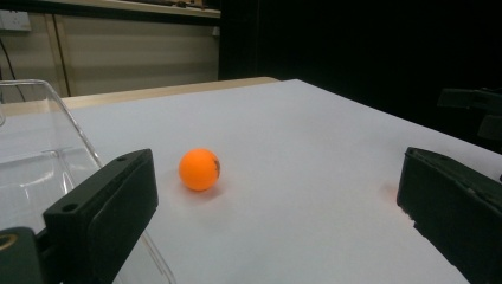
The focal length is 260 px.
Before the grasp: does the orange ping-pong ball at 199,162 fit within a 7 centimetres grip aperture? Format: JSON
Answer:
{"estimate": true}
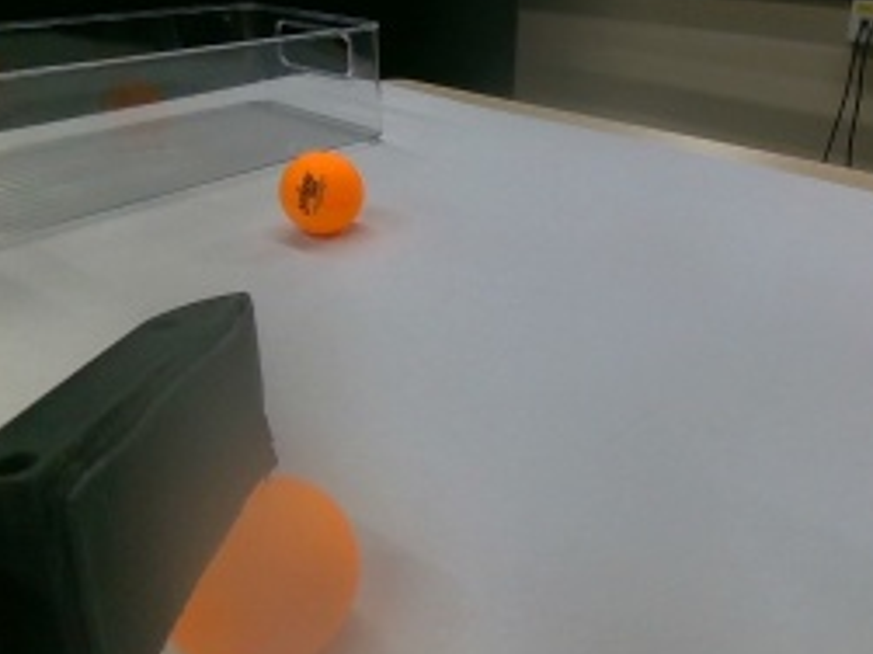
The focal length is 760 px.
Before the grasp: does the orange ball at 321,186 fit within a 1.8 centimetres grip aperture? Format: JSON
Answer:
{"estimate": false}
